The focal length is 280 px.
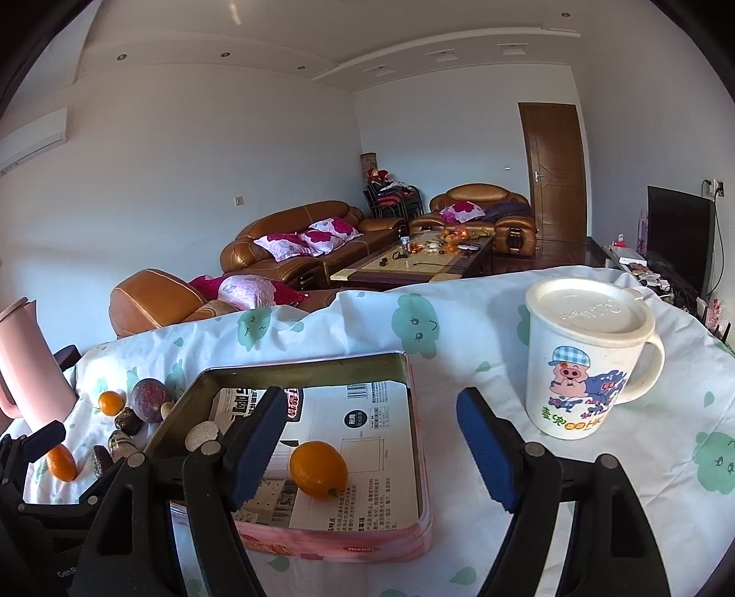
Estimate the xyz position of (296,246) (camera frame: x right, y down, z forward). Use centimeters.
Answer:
(-64.8, -60.7, 235.7)

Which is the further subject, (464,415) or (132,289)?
(132,289)

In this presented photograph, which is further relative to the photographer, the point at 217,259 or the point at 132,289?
the point at 217,259

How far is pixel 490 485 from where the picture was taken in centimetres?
6.8

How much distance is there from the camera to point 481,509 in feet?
0.437

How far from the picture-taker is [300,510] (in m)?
0.149

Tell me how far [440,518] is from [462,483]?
1.15 inches

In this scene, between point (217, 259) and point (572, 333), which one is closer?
point (572, 333)

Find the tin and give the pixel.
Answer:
(405, 369)

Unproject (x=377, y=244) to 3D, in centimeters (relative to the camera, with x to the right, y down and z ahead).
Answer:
(7.7, -78.2, 301.1)

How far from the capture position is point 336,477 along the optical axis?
15.1cm

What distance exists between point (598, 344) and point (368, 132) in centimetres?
494.2

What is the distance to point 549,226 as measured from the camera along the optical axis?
3.449 metres

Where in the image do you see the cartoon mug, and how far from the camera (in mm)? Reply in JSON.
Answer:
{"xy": [584, 363], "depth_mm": 127}

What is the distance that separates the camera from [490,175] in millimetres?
3509

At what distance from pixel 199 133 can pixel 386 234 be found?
239.5 centimetres

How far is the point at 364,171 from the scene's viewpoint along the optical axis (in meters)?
4.253

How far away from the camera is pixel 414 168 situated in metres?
3.962

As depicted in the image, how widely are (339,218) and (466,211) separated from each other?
61.39 inches
